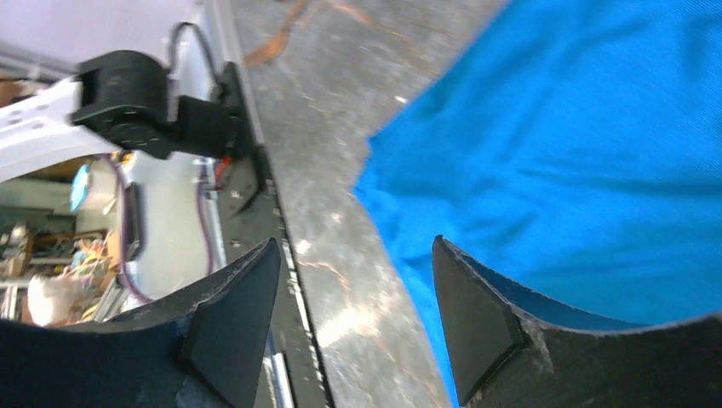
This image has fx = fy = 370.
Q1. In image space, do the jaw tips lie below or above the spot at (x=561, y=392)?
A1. above

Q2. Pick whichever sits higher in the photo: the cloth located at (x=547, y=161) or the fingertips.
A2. the cloth located at (x=547, y=161)

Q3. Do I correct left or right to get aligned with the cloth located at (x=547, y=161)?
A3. right

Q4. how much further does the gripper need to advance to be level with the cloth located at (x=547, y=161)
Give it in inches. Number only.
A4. 2.1

